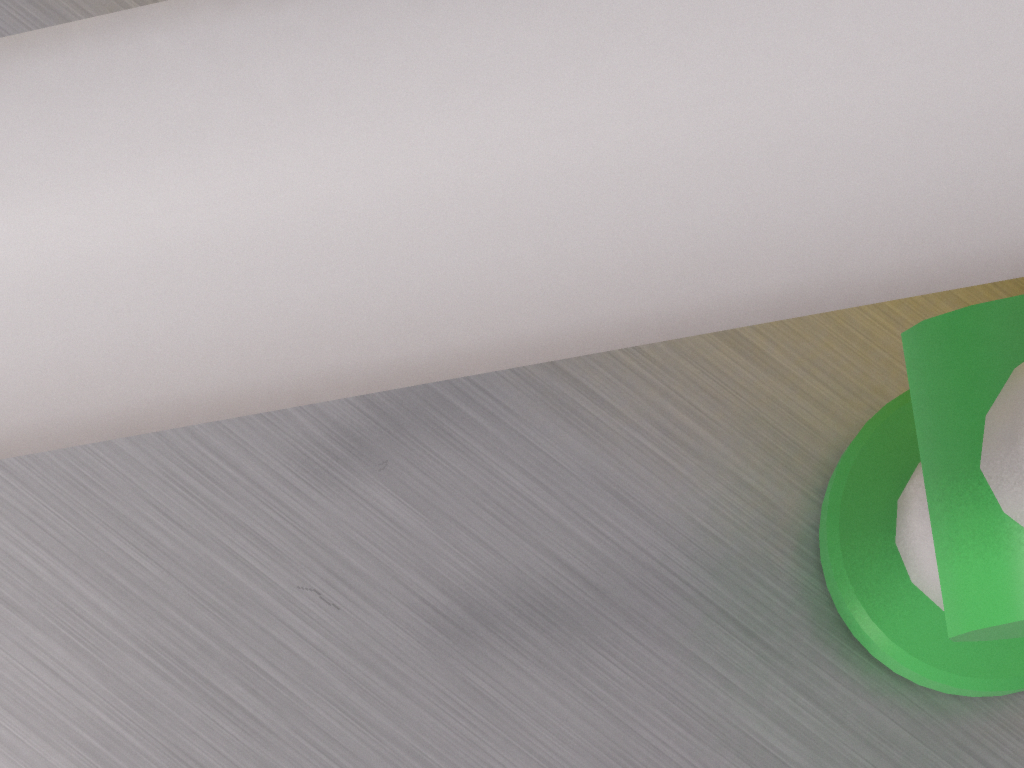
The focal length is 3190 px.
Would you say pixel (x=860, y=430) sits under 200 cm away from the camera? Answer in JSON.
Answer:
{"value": true}
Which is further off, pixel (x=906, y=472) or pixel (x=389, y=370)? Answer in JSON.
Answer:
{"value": "pixel (x=906, y=472)"}
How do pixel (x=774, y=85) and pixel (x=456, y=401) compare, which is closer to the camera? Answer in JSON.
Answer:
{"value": "pixel (x=774, y=85)"}
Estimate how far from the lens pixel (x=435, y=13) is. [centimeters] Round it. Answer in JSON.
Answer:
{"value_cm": 46}
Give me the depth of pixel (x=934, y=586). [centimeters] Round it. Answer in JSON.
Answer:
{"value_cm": 109}
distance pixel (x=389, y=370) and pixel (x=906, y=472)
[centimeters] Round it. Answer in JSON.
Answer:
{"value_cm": 66}
